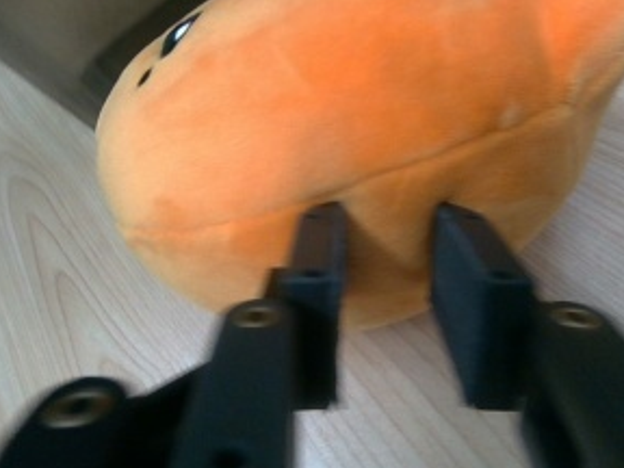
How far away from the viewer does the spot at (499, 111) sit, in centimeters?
9.7 centimeters.

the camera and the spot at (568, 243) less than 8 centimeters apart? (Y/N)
N.

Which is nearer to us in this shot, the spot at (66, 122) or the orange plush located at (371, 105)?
The orange plush located at (371, 105).

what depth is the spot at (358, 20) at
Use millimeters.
116 millimeters.

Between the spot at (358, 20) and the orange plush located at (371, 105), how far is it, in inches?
0.8 inches.

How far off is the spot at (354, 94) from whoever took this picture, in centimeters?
12.0 centimeters.

